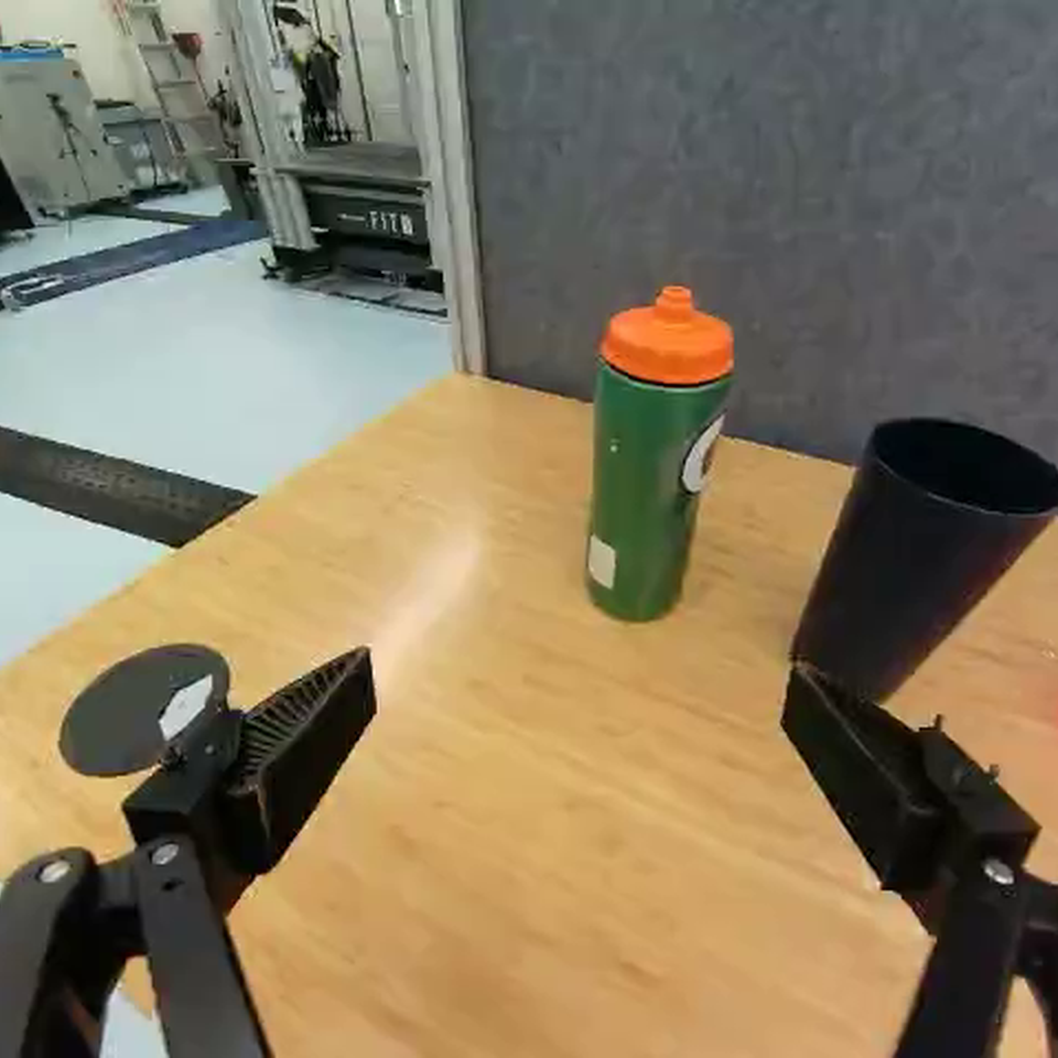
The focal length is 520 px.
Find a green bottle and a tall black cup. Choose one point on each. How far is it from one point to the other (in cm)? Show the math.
Green bottle: at (668, 353), depth ~ 26.2 cm
Tall black cup: at (898, 583), depth ~ 27.0 cm
Gap across the image ~ 16.7 cm
Depth gap = 27.0 - 26.2 = 0.8 cm
Straight-line distance = sqrt(gap across the image**2 + depth gap**2) = sqrt(16.7**2 + 0.8**2) = 16.7 cm
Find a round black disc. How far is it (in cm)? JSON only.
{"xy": [113, 732], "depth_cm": 31.6}
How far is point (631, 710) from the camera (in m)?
0.342
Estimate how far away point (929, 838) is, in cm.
11.1
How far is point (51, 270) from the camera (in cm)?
335.0
